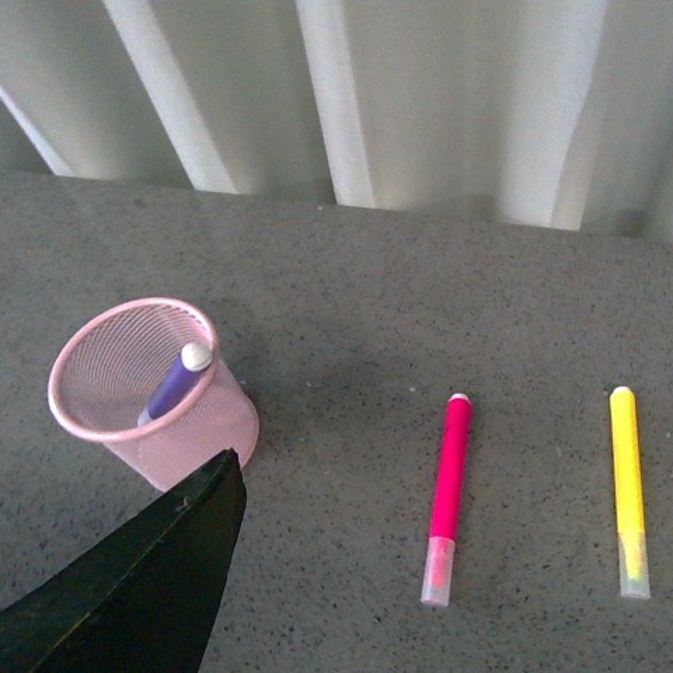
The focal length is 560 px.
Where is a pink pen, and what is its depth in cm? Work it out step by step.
Position in the image: (443, 519)
Endpoints: (434, 604), (460, 394)
Span in pixels = sqrt((460 - 434)^2 + (604 - 394)^2) = 212 px
Real span ≈ 13.0 cm
Depth = focal length * real span / span in pixels = 560 * 13.0 / 212 = 34.3 cm
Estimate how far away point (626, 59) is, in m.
0.37
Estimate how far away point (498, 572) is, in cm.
31.9
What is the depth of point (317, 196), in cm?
57.9
